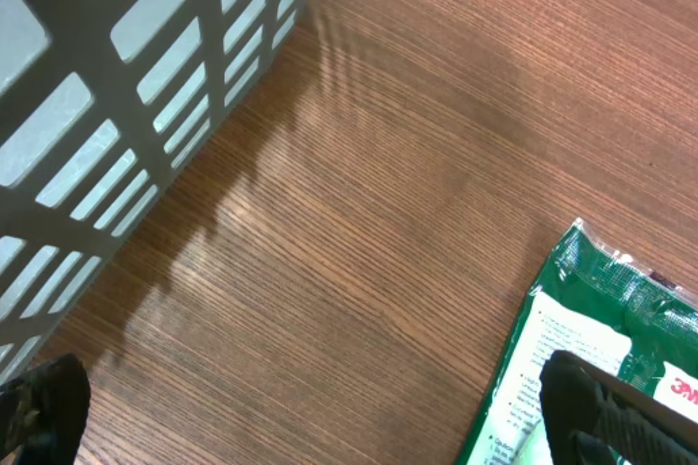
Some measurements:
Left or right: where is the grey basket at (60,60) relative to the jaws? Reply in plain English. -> Pretty sure it's left.
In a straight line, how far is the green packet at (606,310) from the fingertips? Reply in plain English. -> Around 0.205 m, I'd say.
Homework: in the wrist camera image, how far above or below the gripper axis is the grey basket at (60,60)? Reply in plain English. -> Offset is 0.063 m up.
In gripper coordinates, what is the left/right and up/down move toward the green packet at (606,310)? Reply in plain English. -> It's 0.153 m right and 0.071 m down.
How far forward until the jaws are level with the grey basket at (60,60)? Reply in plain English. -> Roughly 0.020 m ahead of the tips.
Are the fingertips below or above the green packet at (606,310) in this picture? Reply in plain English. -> The fingertips appear below the green packet at (606,310) in the picture.
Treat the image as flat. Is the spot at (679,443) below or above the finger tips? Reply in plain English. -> In the image, the spot at (679,443) is below the finger tips.
